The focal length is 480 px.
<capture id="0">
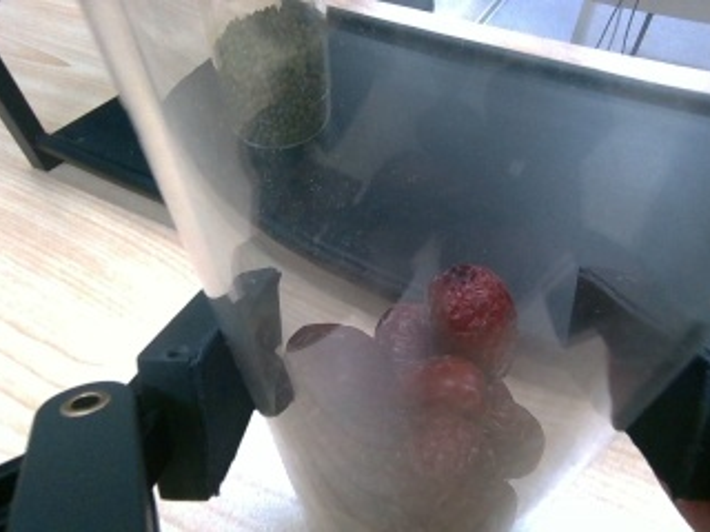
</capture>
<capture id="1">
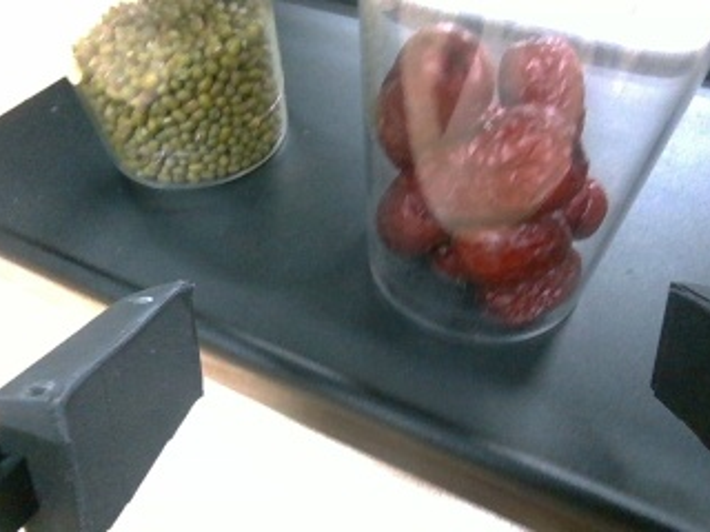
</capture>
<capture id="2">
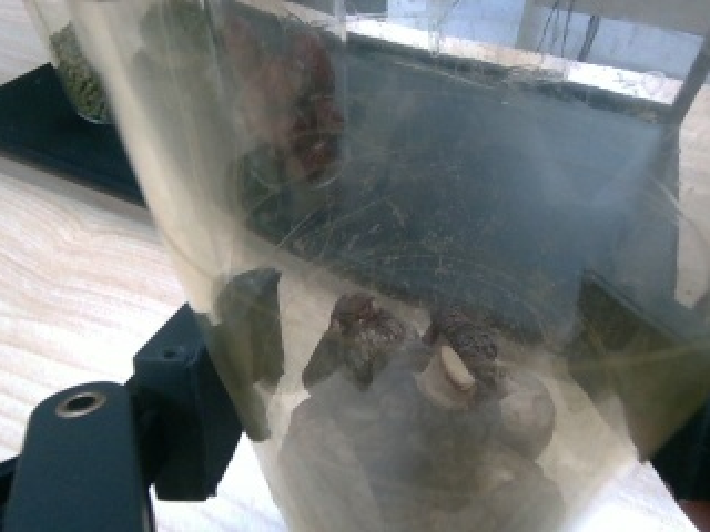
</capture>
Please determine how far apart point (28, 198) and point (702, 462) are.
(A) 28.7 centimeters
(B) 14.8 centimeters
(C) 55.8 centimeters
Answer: (A) 28.7 centimeters
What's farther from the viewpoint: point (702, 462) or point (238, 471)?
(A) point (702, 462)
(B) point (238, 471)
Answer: (B) point (238, 471)
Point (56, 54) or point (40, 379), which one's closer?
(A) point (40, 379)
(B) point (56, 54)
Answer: (A) point (40, 379)
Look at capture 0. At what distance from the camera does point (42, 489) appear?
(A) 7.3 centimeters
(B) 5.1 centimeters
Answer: (B) 5.1 centimeters
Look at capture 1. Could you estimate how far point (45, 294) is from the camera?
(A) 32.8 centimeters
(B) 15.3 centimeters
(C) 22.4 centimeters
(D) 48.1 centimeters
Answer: (B) 15.3 centimeters
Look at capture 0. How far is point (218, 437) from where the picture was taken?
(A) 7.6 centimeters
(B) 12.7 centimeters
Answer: (A) 7.6 centimeters
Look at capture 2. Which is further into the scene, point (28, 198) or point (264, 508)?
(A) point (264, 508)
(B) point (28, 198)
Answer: (B) point (28, 198)
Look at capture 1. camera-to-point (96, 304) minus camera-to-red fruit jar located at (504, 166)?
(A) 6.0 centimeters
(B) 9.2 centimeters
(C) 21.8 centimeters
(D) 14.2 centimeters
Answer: (A) 6.0 centimeters
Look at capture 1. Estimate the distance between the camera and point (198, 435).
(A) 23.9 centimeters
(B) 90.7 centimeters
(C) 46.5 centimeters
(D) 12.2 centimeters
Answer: (D) 12.2 centimeters
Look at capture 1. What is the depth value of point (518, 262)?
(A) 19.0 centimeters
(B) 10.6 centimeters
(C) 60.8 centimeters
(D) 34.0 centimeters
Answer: (B) 10.6 centimeters
